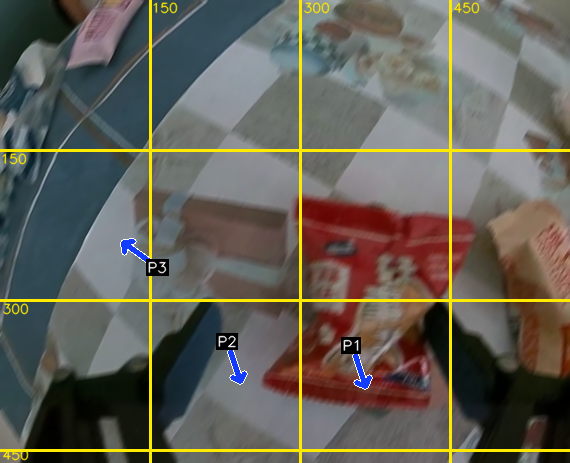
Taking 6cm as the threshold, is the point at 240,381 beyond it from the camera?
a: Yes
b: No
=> a
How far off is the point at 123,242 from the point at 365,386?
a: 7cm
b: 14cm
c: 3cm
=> b
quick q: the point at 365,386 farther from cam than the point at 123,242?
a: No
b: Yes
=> a
